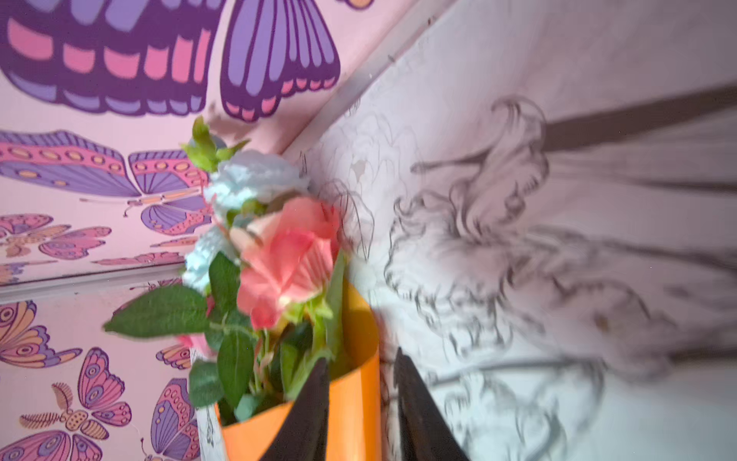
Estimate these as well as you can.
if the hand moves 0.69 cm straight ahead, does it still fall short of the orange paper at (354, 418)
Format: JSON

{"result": true}

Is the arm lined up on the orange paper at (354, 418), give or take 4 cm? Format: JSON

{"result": false}

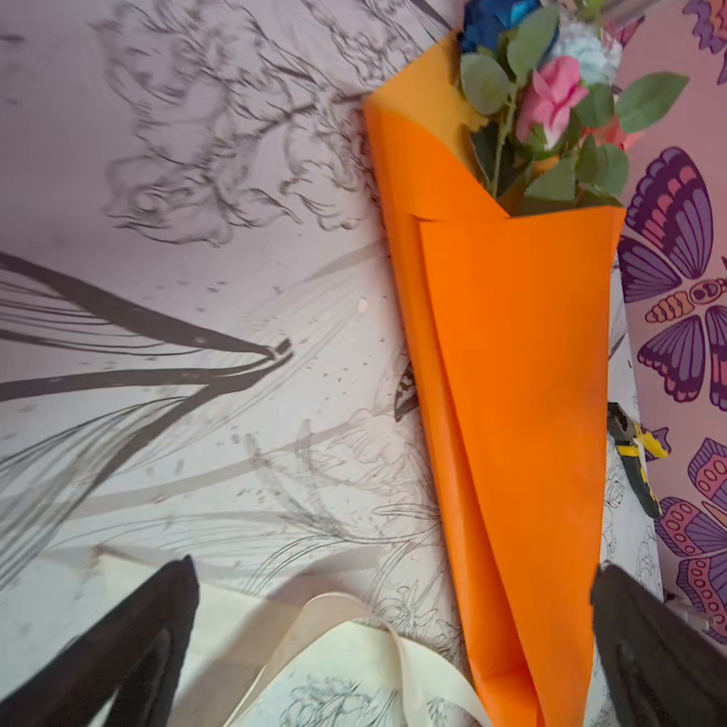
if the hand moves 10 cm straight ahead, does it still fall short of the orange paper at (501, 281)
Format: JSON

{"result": true}

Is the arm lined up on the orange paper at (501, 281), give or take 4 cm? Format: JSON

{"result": false}

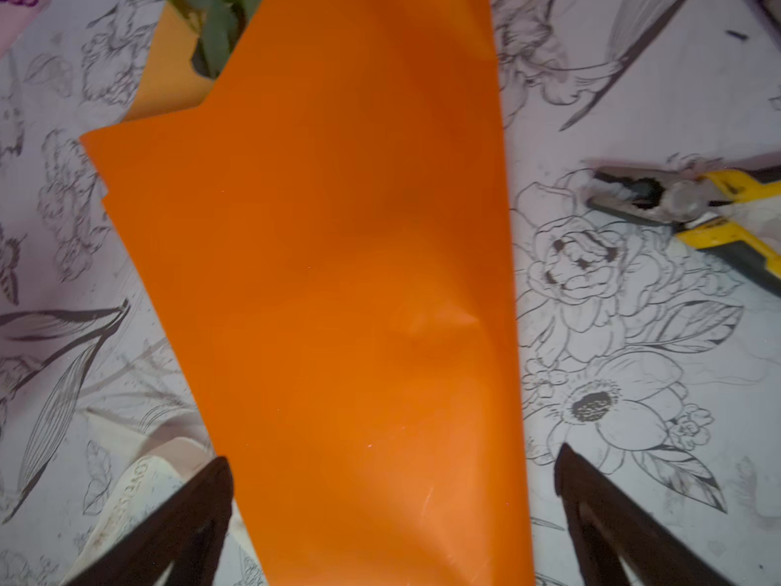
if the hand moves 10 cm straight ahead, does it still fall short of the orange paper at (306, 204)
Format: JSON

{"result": true}

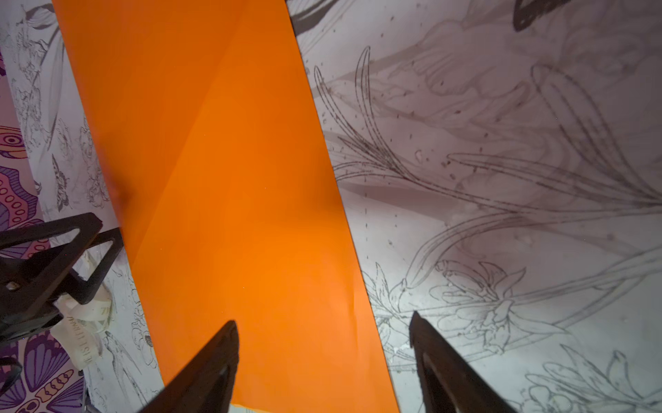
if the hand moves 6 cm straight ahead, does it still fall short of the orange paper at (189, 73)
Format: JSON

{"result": true}

